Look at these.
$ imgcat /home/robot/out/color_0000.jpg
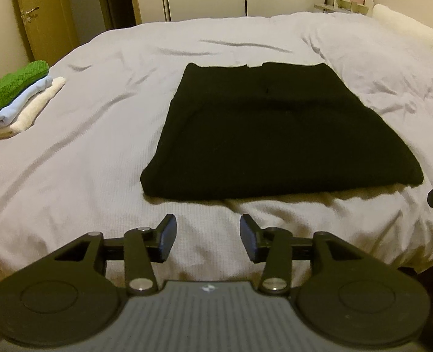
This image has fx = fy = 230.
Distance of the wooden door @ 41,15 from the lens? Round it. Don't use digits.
one hundred fourteen centimetres
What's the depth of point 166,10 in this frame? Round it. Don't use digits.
one hundred seventy-five centimetres
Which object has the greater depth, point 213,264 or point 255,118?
point 255,118
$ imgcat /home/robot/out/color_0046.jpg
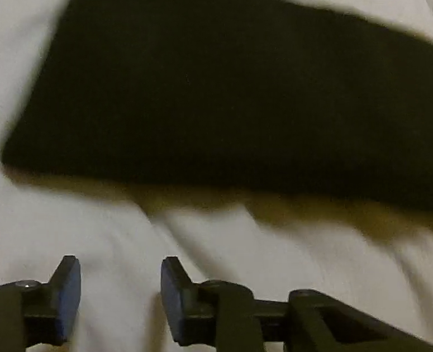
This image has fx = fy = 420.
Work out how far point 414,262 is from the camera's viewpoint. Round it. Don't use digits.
twenty-three centimetres
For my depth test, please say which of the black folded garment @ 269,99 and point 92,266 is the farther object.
the black folded garment @ 269,99
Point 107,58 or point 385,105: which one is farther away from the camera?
point 385,105
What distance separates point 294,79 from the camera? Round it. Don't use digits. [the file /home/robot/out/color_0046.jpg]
twenty-six centimetres
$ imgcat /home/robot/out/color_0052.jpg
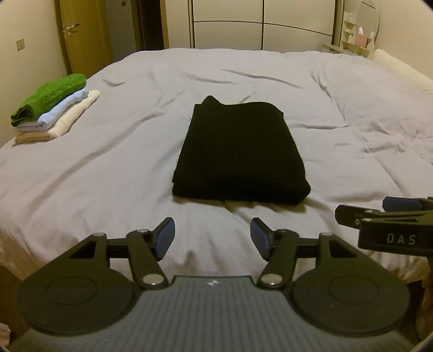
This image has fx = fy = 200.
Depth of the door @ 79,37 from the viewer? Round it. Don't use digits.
one hundred thirty-two centimetres
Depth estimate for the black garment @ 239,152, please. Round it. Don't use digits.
thirty-two centimetres
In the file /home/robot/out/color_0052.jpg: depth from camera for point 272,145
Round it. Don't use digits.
thirty-three centimetres
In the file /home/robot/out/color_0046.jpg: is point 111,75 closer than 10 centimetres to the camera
no
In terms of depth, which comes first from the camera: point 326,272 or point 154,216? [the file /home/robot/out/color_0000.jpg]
point 326,272
